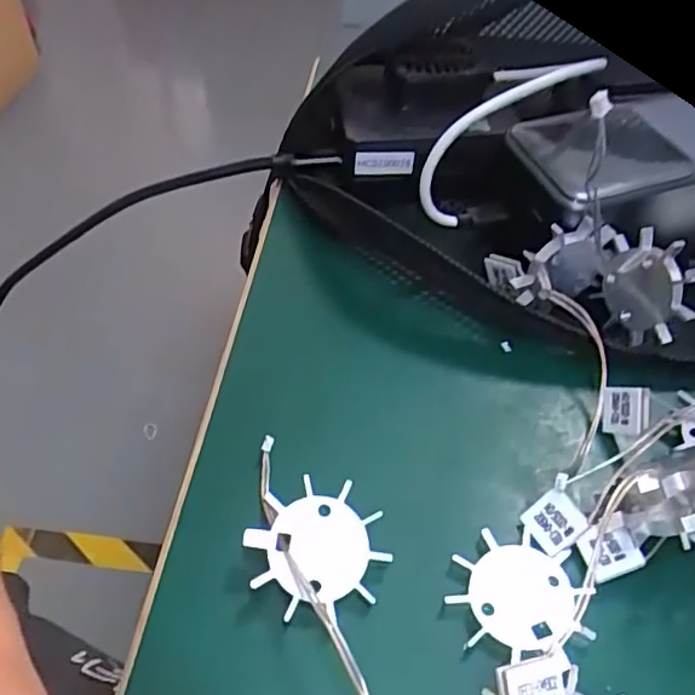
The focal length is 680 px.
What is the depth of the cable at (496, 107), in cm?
25.4
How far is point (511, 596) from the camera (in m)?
0.191
